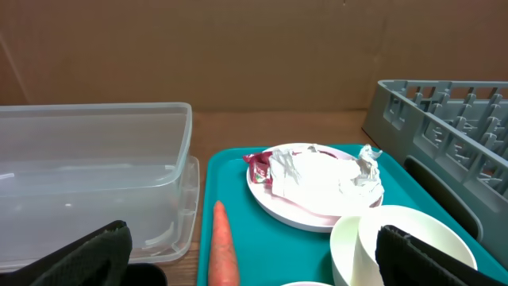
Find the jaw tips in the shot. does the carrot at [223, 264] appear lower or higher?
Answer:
lower
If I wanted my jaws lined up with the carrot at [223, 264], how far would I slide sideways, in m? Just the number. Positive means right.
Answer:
-0.028
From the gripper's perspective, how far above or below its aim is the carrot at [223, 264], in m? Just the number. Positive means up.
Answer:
-0.130
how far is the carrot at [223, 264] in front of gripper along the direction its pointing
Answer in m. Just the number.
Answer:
0.091
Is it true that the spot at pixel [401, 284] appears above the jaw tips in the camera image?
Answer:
no
